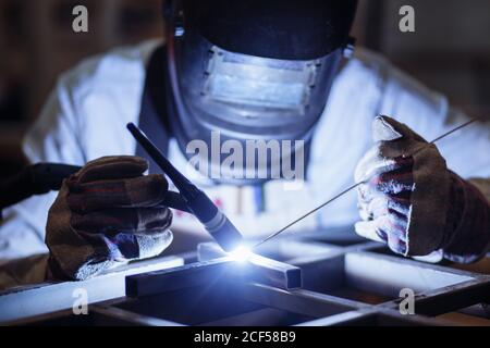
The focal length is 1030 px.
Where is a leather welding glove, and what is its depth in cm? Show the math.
Pixel: (107, 218)
Opposite edges: (49, 263), (161, 175)
Span in the image = sqrt((161 - 49)**2 + (263 - 175)**2) = 142 px
True span ~ 17.2 cm
Distance from the camera = focal length * true span / span in the image = 1030 * 17.2 / 142 = 124.8 cm
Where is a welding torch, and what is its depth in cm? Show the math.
Pixel: (193, 197)
Opposite edges: (127, 124), (237, 247)
Span in the image = sqrt((237 - 127)**2 + (247 - 124)**2) = 165 px
True span ~ 19.7 cm
Distance from the camera = focal length * true span / span in the image = 1030 * 19.7 / 165 = 123.0 cm
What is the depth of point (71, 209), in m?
1.246
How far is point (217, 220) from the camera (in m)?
1.238
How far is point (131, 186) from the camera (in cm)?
122.4
